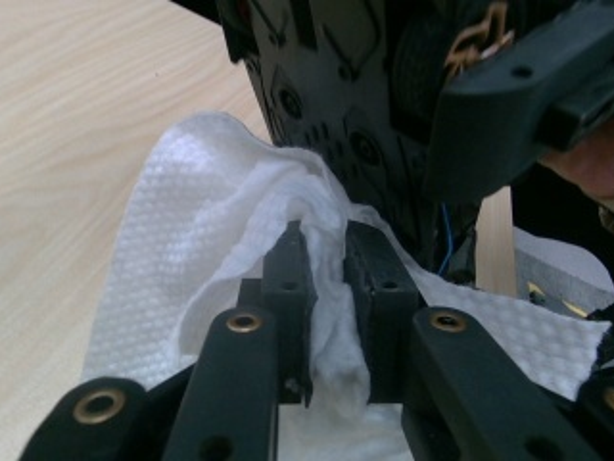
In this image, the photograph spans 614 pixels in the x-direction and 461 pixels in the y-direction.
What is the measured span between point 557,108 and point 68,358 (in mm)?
160

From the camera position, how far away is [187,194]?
0.123m

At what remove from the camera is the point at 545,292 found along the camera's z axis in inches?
60.02

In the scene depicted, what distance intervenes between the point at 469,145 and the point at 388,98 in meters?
0.022

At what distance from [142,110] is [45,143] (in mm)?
66

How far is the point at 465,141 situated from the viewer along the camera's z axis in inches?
2.63

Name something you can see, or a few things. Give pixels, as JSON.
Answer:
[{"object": "white wipe", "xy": [192, 250]}]

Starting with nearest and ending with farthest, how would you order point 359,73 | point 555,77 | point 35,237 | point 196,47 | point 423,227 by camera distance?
point 555,77 → point 359,73 → point 423,227 → point 35,237 → point 196,47

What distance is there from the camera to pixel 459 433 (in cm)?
5.4

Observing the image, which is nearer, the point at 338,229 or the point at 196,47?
the point at 338,229

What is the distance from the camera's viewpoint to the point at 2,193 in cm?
18.0

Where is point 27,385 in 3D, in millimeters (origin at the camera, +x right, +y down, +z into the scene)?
(-94, 52, 133)

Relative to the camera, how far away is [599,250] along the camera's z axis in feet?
4.450

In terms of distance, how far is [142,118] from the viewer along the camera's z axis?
0.831 ft

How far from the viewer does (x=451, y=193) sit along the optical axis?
77 millimetres

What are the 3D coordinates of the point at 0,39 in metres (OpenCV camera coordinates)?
(-0.200, -0.125, 0.258)

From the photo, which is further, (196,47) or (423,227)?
(196,47)

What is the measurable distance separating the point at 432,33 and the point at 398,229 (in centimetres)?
4.8
